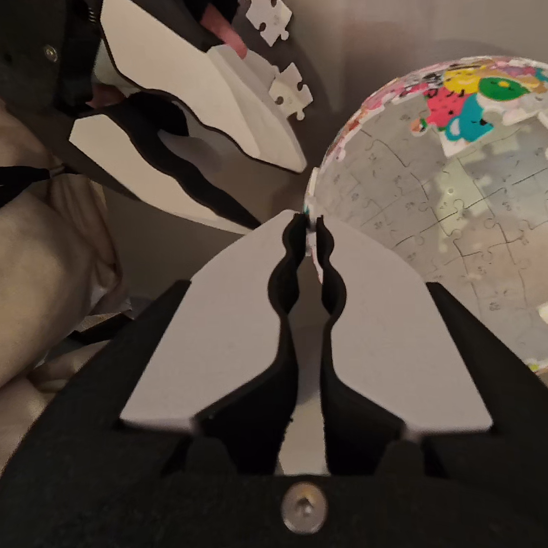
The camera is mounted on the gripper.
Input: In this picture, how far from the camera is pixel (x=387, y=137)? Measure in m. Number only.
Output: 0.115
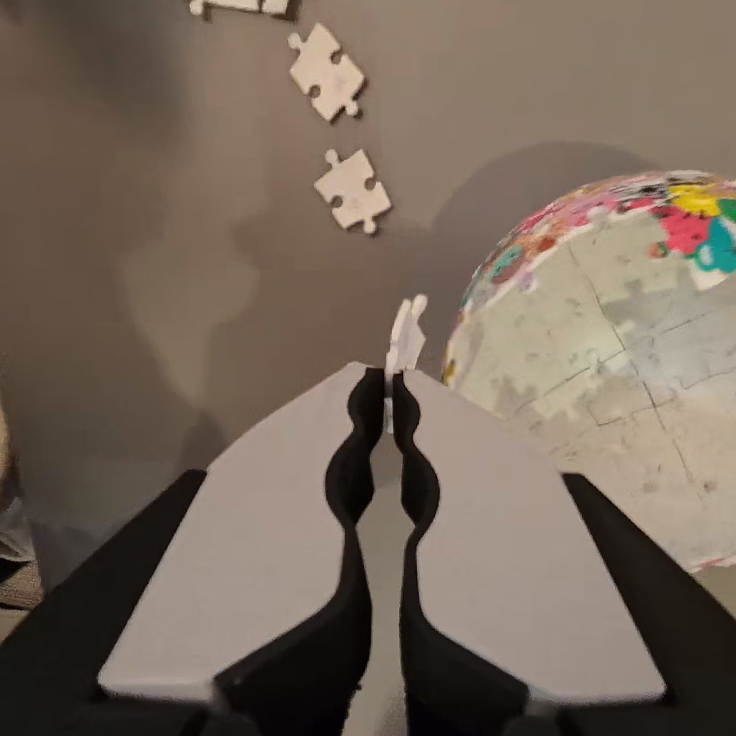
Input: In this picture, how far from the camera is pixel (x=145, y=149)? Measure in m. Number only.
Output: 0.303
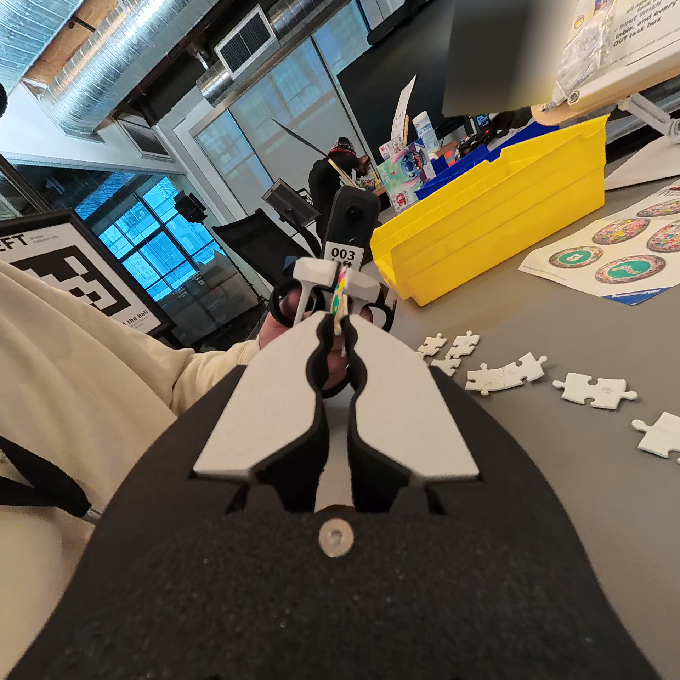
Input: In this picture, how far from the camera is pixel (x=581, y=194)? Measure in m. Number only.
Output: 0.361
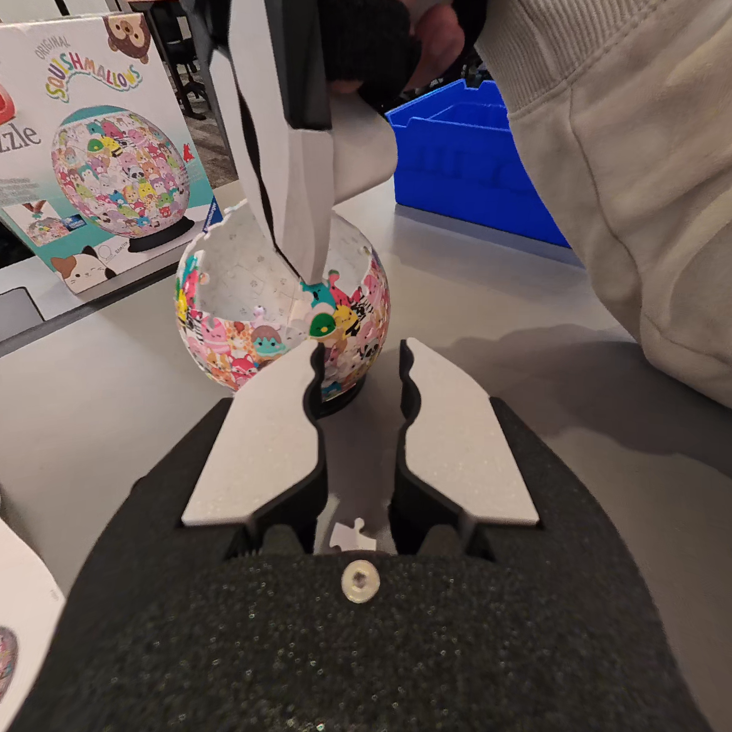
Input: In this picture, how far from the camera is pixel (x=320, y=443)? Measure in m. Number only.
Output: 0.078
